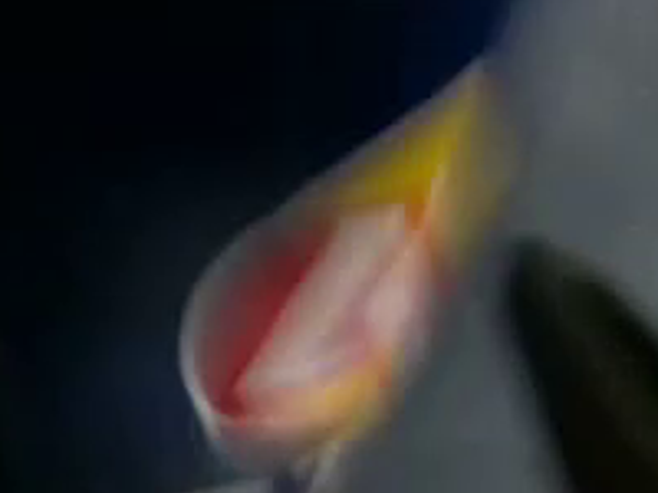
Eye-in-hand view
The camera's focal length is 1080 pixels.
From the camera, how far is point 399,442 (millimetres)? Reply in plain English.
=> Relative to the camera, point 399,442 sits at a depth of 241mm.
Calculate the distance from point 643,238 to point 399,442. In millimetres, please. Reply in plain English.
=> Going straight from point 643,238 to point 399,442 covers 84mm.
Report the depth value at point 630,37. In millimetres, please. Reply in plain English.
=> Point 630,37 lies at roughly 320mm from the camera.
